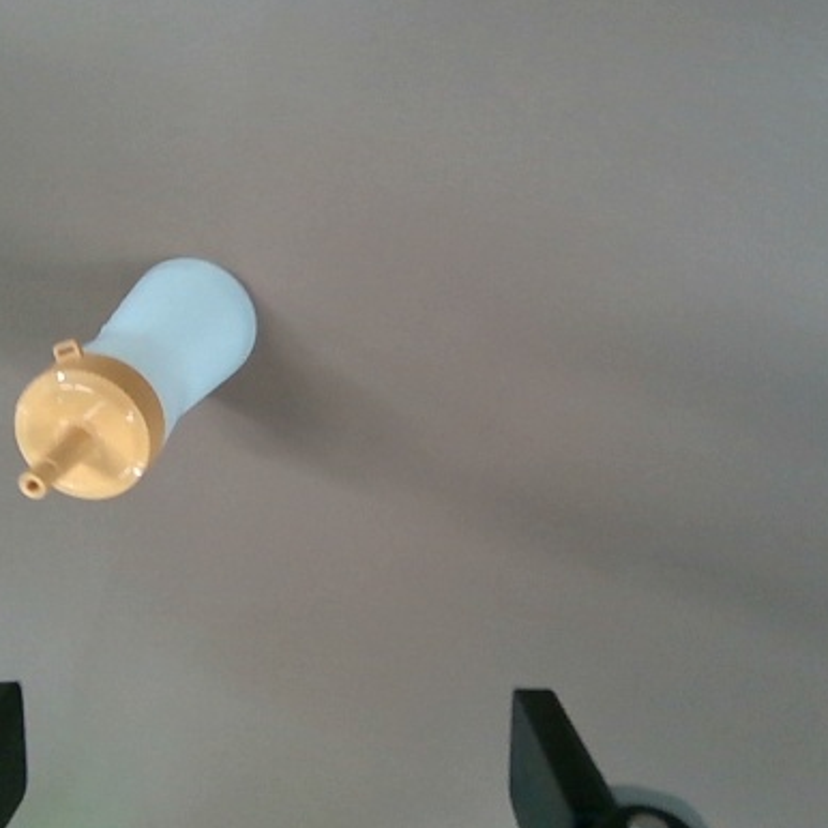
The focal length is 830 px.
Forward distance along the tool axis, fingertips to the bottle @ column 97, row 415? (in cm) 14.6
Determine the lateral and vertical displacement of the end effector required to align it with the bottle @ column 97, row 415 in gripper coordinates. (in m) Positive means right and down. (-0.072, -0.039)
